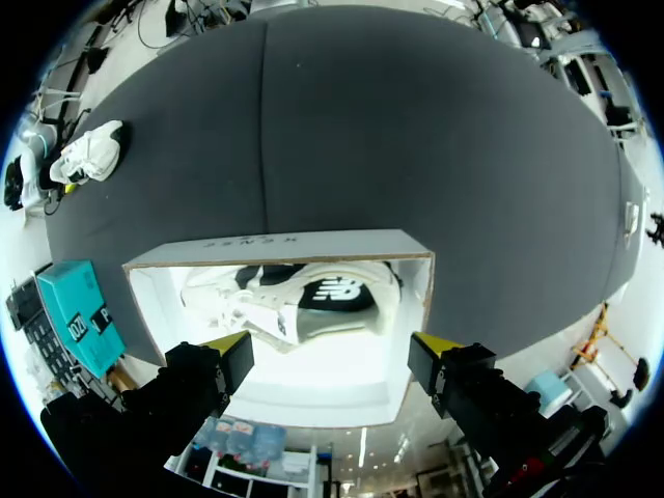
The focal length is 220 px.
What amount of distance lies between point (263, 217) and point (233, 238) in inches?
2.01

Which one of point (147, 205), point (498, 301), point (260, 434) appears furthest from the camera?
point (260, 434)

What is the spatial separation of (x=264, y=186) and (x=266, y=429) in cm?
227.7

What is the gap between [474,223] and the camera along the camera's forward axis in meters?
0.27

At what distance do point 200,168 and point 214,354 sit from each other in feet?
0.91

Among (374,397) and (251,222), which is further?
(374,397)

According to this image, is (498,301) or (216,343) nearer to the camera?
(216,343)

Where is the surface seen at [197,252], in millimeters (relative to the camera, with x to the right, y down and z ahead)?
(-157, -2, 219)

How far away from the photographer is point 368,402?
1.052ft

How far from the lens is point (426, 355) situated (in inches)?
3.37

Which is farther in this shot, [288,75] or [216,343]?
[288,75]

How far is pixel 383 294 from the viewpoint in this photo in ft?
0.63

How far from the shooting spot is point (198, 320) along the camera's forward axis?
1.052 ft

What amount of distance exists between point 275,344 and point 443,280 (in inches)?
9.69

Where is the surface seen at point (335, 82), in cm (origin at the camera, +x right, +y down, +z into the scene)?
(0.3, -22.1, 21.8)

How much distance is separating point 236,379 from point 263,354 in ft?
0.94

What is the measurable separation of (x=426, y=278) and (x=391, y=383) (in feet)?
0.75

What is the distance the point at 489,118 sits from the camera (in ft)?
0.72

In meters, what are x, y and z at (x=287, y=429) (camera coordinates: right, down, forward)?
(-0.450, 1.743, 1.646)

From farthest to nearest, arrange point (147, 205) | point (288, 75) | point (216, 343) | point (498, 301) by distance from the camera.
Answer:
point (498, 301), point (147, 205), point (288, 75), point (216, 343)

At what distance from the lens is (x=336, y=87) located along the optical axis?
0.725ft

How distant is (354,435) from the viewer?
1682 millimetres

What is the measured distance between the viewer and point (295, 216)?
0.27m
